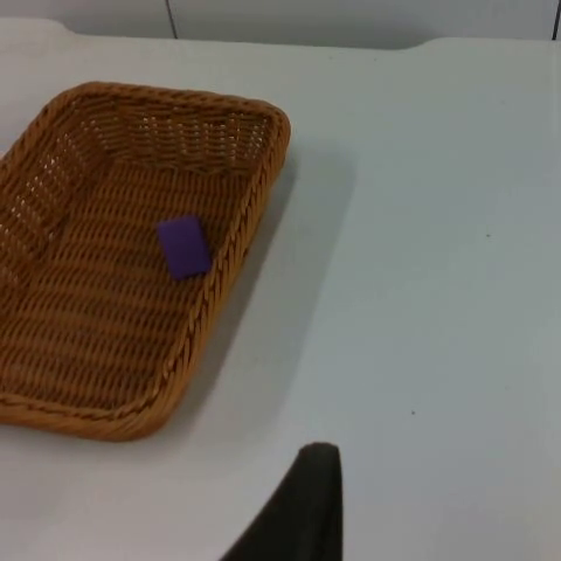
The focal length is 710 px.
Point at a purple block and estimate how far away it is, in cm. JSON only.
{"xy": [185, 248], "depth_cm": 51.1}
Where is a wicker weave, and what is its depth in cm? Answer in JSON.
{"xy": [102, 336], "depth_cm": 48.6}
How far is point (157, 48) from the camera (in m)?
0.736
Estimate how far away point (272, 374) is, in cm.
46.3
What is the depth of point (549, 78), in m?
0.679
